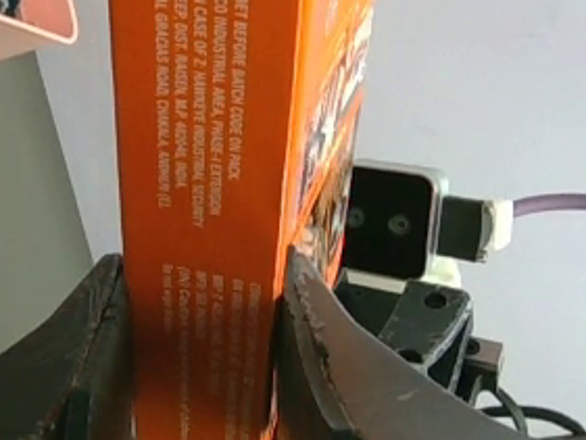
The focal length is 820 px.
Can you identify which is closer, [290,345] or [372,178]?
[290,345]

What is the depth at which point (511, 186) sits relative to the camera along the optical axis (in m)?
0.759

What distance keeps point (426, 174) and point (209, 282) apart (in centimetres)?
20.8

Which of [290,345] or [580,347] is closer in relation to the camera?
[290,345]

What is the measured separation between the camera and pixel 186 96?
9.9 cm

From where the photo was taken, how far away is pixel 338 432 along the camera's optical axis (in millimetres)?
72

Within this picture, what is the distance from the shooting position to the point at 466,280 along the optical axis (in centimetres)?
77.6

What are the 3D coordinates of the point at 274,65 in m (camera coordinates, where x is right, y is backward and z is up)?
(-0.002, -0.095, 0.018)

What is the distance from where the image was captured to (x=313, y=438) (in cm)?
8.2

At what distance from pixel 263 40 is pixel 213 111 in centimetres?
1.2

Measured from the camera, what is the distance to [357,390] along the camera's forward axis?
0.087 meters

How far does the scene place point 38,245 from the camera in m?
0.721

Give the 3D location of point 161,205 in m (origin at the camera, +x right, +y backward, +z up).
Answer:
(-0.018, -0.110, 0.002)

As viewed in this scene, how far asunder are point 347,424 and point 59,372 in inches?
1.30

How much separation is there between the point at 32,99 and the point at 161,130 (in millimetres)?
725

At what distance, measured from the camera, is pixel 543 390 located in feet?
2.531

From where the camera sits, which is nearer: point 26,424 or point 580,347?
point 26,424

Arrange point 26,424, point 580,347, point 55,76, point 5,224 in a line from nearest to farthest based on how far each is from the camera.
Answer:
point 26,424
point 5,224
point 580,347
point 55,76

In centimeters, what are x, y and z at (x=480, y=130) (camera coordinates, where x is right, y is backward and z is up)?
(16.8, -75.8, 8.2)

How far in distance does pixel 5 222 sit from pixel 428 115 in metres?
0.393

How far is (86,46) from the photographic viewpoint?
0.822 m

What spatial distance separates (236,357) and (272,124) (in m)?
0.041

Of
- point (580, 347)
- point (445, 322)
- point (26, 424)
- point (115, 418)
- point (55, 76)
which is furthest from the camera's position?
point (55, 76)
